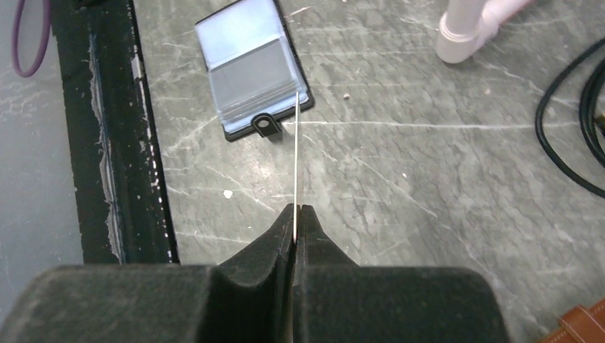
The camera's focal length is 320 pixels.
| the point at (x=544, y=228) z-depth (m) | 0.260 |
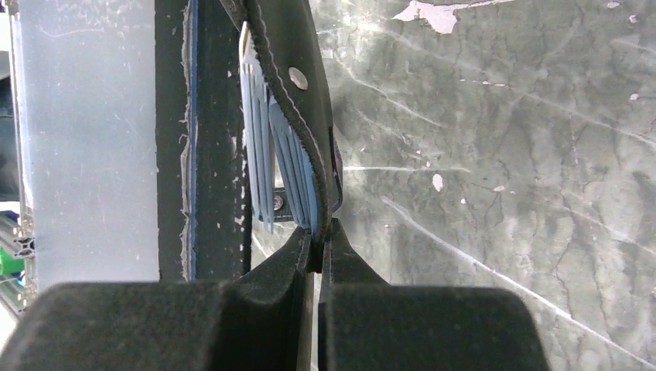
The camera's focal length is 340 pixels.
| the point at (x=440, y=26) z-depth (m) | 0.163 |
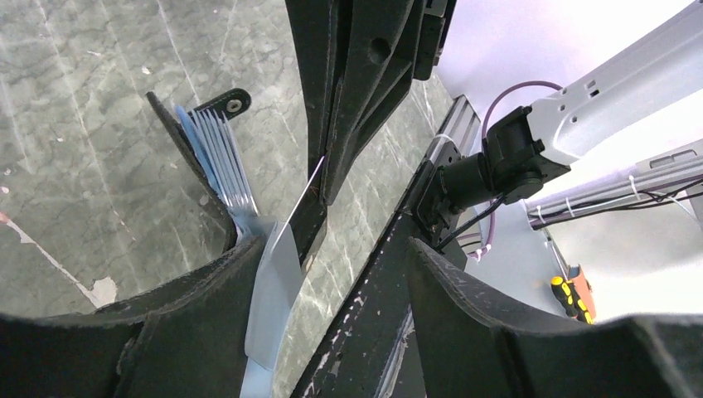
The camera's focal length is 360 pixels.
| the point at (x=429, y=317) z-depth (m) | 0.106 |
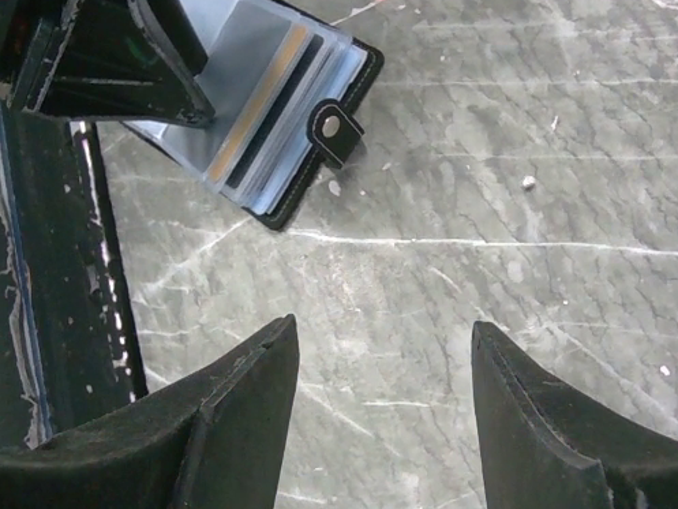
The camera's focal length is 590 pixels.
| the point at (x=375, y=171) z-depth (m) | 0.290 |
